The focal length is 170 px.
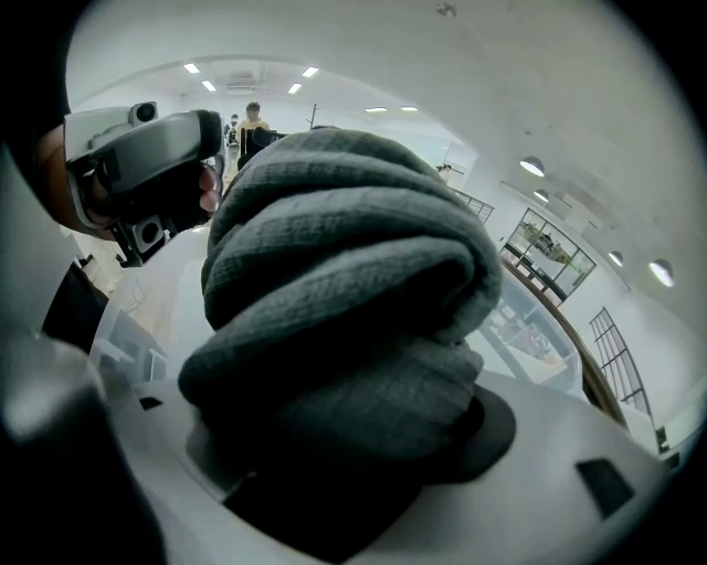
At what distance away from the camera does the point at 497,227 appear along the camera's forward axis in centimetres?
524.6

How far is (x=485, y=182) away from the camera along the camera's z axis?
13.642 feet

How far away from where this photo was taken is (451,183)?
4345 mm

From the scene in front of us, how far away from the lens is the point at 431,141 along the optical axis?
13.816 ft
